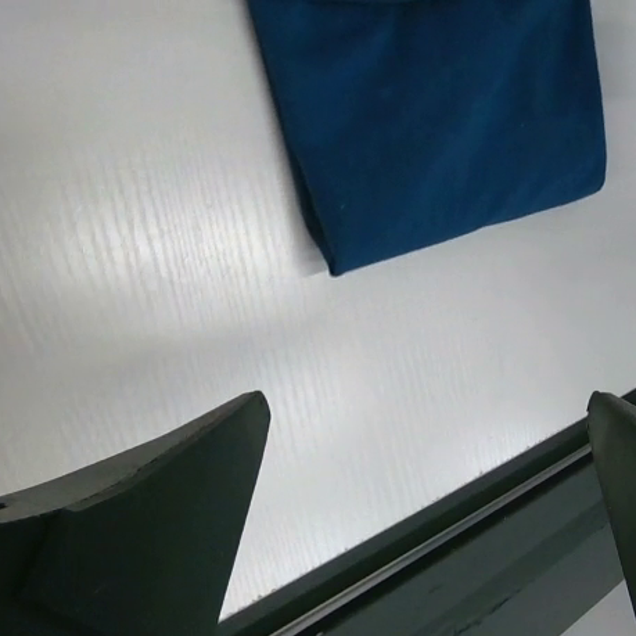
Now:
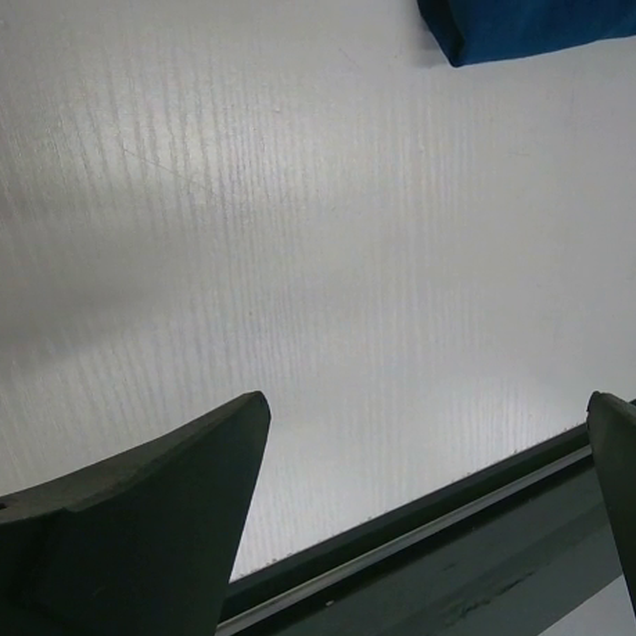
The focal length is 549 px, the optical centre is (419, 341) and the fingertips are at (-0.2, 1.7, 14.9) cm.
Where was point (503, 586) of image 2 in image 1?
[493, 605]
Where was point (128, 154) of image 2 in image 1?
[87, 256]
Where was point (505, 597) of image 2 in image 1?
[495, 616]
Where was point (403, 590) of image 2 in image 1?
[392, 618]
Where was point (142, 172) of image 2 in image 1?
[100, 269]
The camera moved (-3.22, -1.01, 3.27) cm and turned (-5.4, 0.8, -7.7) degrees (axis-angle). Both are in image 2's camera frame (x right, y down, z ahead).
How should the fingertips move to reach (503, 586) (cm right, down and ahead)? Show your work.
Same point in image 1: (493, 605)
Lens distortion: small
With the camera's turn undone = (493, 605) rotated by (5.4, -0.8, 7.7) degrees = (451, 550)
Shift in x = 451 − 503 = -52 px
Pixels from centre = 451 − 419 = 32 px
Depth = (focal length × move right − pixels from centre × move ahead) ÷ shift = (549 × (-3.22) − 32 × 3.27) ÷ (-52) = (-1767.78 − 104.64) ÷ (-52) = -1872.42 ÷ (-52) = 36.0 cm
Right of the camera ≈ 5.6 cm
Down from the camera ≈ 16.2 cm
From the fingertips = (right, down, depth) − fingertips = (5.6, 16.2, 36.0) − (-0.2, 1.7, 14.9) = (5.8, 14.5, 21.1) cm
If I closed now, would that point be between the fingertips? no
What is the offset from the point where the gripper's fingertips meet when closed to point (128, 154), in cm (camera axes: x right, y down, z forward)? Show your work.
Same point in image 1: (87, 256)
Lens distortion: small
With the camera's turn undone = (87, 256) rotated by (5.4, -0.8, 7.7) degrees = (87, 155)
Shift in x = 87 − 128 = -41 px
Pixels from centre = 87 − 419 = -332 px
Depth = (focal length × move right − pixels from centre × move ahead) ÷ shift = (549 × (-3.22) − (-332) × 3.27) ÷ (-41) = (-1767.78 − (-1085.64)) ÷ (-41) = -682.14 ÷ (-41) = 16.6 cm
Right of the camera = (x − centre x) × depth ÷ focal length = (128 − 419) × 16.6 ÷ 549 = -8.8 cm
Down from the camera = (y − centre y) × depth ÷ focal length = (154 − 341) × 16.6 ÷ 549 = -5.7 cm
From the fingertips = (right, down, depth) − fingertips = (-8.8, -5.7, 16.6) − (-0.2, 1.7, 14.9) = (-8.6, -7.4, 1.7) cm
If I closed now, would that point be between the fingertips? no
